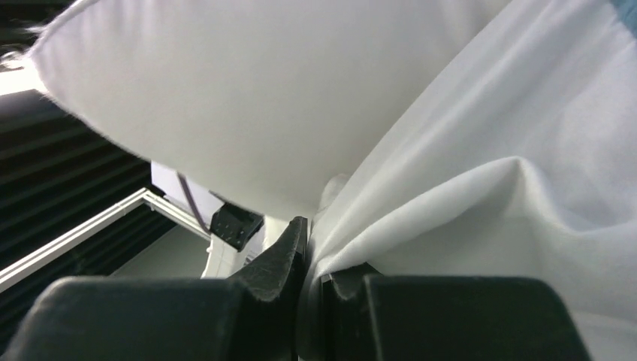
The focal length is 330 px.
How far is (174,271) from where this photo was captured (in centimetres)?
290.3

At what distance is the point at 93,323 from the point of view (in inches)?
1.20

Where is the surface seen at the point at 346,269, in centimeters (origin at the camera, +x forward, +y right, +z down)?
(8.5, 0.8, 2.3)

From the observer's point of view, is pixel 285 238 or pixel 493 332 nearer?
pixel 493 332

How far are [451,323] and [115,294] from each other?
0.033 meters

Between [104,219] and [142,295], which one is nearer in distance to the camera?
[142,295]

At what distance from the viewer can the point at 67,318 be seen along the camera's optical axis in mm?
31

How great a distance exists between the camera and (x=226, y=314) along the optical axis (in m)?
0.038

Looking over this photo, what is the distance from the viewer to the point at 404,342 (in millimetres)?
33

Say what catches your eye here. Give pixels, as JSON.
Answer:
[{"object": "pillow", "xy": [263, 90]}]

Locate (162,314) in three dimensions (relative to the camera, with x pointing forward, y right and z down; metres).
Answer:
(0.031, -0.015, 0.013)

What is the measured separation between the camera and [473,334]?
0.100ft

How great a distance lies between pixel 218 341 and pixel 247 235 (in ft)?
1.511

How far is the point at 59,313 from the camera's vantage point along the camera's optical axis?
31 millimetres

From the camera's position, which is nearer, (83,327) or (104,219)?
(83,327)

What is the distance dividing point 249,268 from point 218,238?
44.9 centimetres

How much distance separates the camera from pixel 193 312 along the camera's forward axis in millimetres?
32

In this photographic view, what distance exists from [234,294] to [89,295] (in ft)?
0.049
